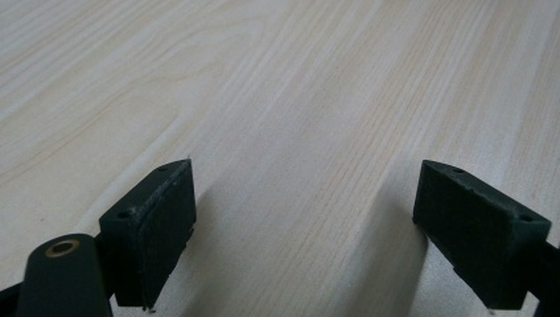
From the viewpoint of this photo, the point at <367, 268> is 97 millimeters away.
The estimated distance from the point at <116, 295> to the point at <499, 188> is 131 millimeters.
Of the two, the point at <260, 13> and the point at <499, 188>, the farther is the point at <260, 13>.
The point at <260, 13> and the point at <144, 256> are 134 millimeters apart.
